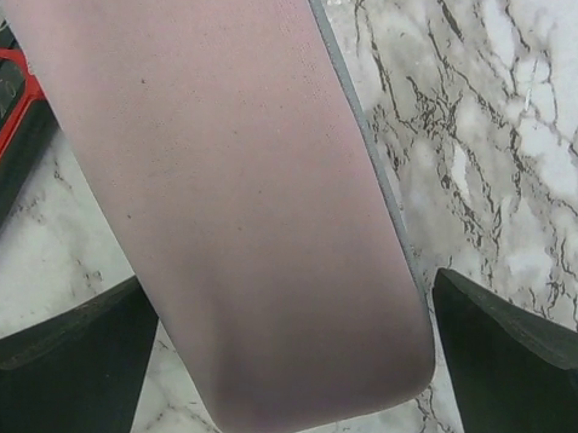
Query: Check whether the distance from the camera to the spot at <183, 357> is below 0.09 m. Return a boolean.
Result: false
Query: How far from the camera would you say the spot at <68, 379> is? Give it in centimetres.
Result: 9.7
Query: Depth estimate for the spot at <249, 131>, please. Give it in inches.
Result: 4.3
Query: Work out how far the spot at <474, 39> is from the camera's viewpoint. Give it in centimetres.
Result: 15.8
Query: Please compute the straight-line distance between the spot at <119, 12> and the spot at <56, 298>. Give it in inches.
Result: 4.7
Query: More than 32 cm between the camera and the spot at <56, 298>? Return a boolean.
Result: false
